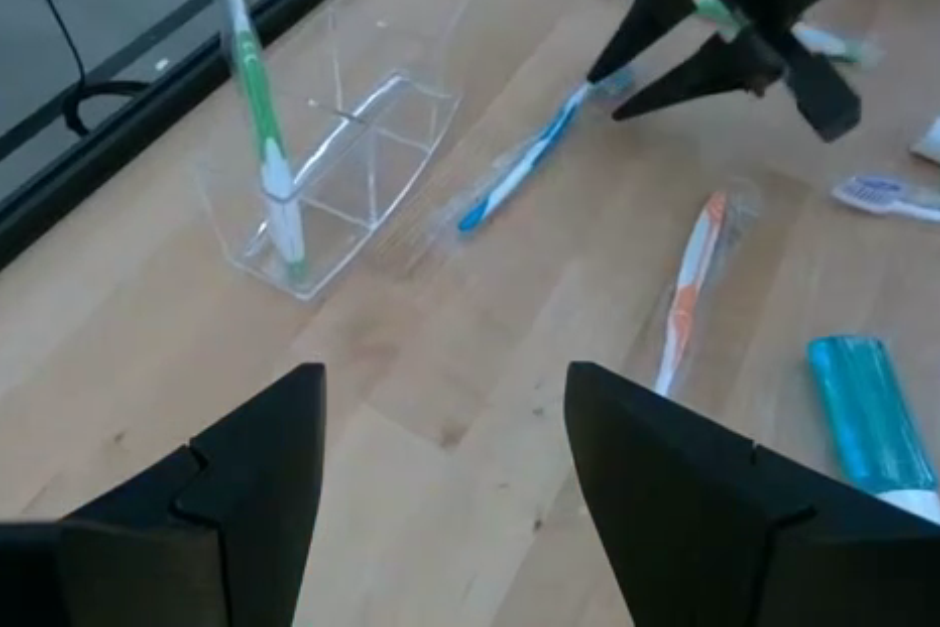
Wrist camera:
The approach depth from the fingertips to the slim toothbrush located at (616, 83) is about 13.5 in.
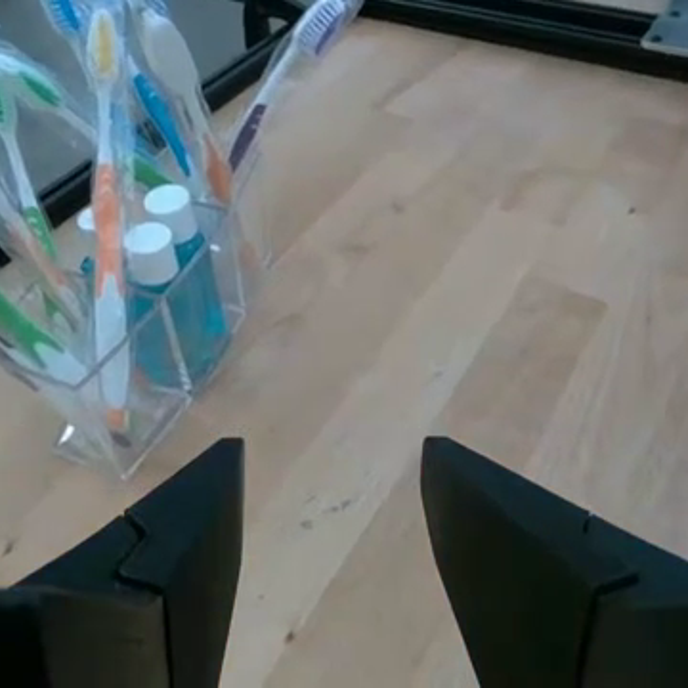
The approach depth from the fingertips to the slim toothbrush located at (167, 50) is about 6.2 in.
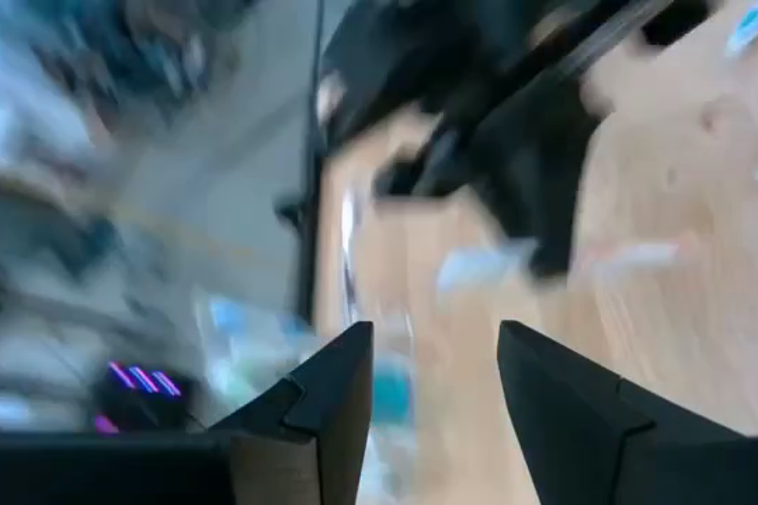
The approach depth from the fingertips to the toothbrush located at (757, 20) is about 11.7 in.
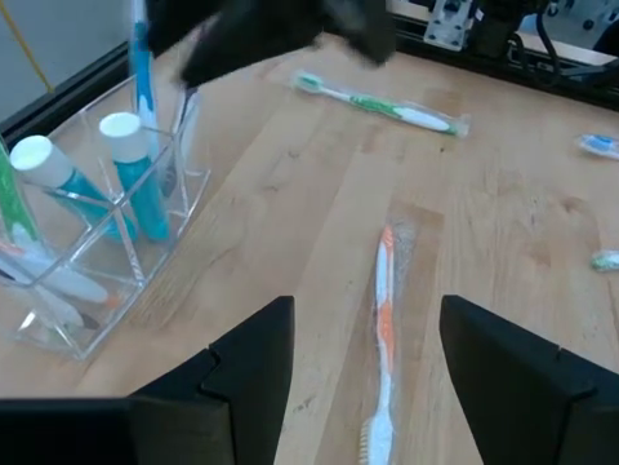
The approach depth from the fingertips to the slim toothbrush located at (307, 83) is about 15.8 in.
